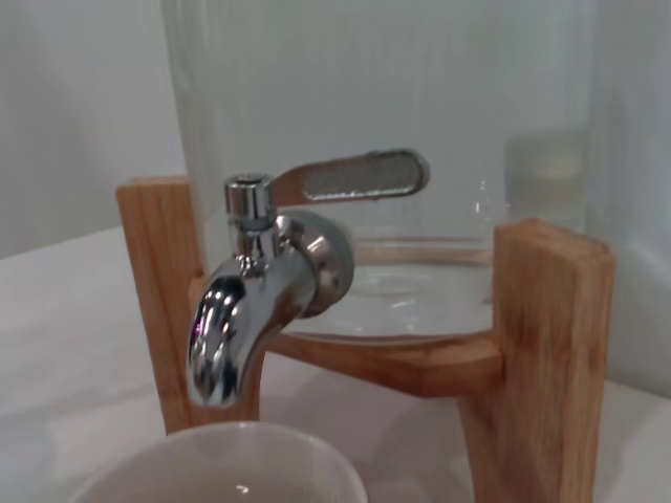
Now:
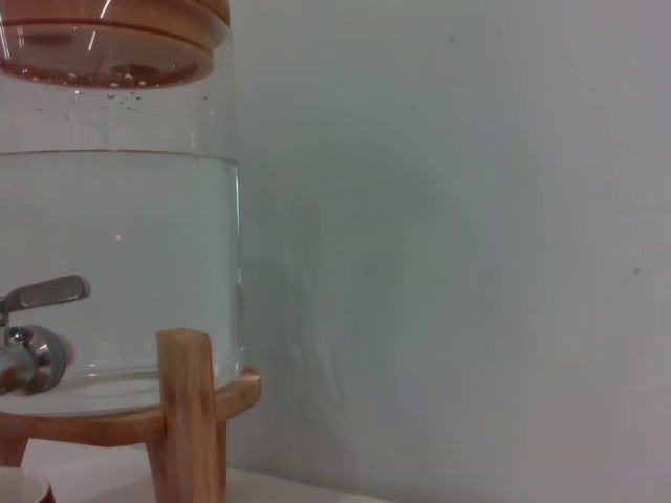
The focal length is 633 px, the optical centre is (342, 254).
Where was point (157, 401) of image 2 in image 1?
[486, 327]
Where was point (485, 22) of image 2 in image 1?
out of view
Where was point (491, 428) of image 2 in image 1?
out of view
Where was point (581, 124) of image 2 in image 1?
out of view
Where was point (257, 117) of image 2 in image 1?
out of view
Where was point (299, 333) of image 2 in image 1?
[604, 180]
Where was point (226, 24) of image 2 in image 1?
out of view
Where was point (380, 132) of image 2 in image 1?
out of view
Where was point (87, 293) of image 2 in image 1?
[425, 183]
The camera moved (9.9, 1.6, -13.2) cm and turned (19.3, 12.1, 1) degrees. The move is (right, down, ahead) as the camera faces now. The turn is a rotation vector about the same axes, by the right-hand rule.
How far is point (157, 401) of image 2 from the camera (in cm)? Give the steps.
In image 1: (486, 327)
Lens distortion: small
With the camera's turn undone = (486, 327) rotated by (-19.3, -12.1, -1) degrees = (359, 555)
Disparity in x = 359 - 157 = 202 px
Pixels from centre = 359 - 342 = 17 px
Depth = (focal length * move right - pixels from centre * move ahead) / disparity = (633 * 9.9 - 17 * (-13.2)) / 202 = (6266.7 - (-224.4)) / 202 = 6491.1 / 202 = 32.1 cm
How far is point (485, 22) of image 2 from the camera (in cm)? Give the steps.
In image 1: out of view, so can't triangulate
Depth: about 39.9 cm
